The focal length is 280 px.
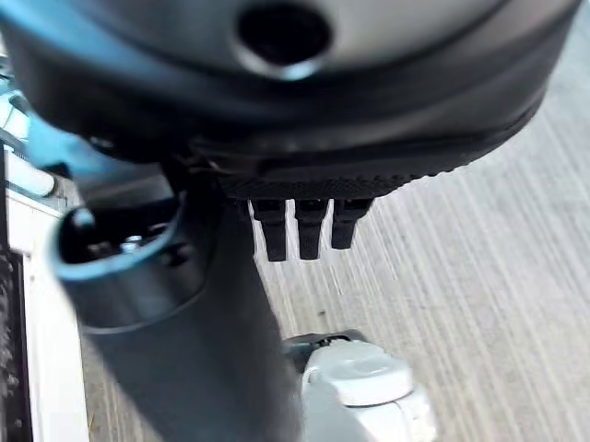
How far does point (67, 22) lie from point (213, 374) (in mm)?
73

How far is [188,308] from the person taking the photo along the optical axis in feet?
0.187

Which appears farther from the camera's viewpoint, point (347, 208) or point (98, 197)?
point (347, 208)

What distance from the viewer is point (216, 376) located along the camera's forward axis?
0.225 feet

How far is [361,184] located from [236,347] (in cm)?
5.4

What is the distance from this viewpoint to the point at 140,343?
0.056 meters

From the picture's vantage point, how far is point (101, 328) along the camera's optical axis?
55mm

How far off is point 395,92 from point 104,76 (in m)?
0.046

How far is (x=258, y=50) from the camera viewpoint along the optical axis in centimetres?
4.4

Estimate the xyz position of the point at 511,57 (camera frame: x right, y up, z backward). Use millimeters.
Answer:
(37, 30, -47)

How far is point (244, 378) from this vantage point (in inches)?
3.01

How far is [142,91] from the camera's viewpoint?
0.145 ft

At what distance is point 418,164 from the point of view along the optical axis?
0.063 meters

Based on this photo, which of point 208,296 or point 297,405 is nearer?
point 208,296

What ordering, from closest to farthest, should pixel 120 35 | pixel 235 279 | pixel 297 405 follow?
pixel 120 35, pixel 235 279, pixel 297 405

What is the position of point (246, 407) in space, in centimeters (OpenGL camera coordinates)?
(-1.4, -5.1, -8.0)

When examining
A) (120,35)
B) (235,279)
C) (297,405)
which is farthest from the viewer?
(297,405)

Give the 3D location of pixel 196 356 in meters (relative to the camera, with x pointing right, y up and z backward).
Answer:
(-0.022, -0.029, -0.063)

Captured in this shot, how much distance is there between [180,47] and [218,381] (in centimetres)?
7.1

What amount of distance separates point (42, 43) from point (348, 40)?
0.046 metres

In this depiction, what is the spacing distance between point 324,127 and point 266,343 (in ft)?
0.212

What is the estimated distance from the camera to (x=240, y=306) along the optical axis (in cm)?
7.0

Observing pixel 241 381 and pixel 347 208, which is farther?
pixel 347 208
